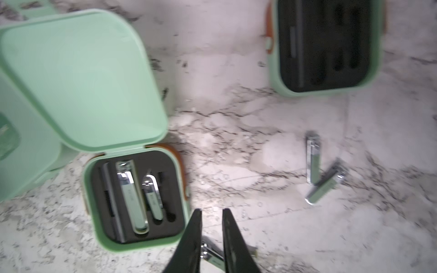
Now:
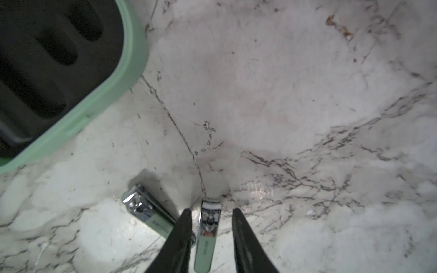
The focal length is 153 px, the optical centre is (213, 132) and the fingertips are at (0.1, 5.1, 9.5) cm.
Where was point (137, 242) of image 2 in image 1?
[288, 165]
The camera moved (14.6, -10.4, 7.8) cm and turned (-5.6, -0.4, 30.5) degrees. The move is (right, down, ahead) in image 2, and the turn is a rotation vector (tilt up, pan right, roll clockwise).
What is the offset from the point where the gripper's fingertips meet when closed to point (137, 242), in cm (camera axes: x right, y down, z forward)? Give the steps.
Same point in image 1: (288, 165)
Lens distortion: small
With the camera's turn undone = (288, 165) rotated by (5.6, 0.4, -30.5) degrees = (292, 108)
Shift in x = 292 - 137 = 155 px
Pixels from centre = 292 - 213 = 79 px
Depth = (focal length * move right - pixels from centre * move ahead) / shift = (153 * 14.6 - 79 * 7.8) / 155 = (2233.8 - 616.2) / 155 = 1617.6 / 155 = 10.4 cm
Right of the camera: about -5.2 cm
Down from the camera: about 7.0 cm
Offset = (right, down, depth) - fingertips = (-5.2, 7.0, 10.4) - (0.1, 5.1, 9.5) = (-5.3, 1.9, 0.9) cm
Would closing now pinch that exact spot? no
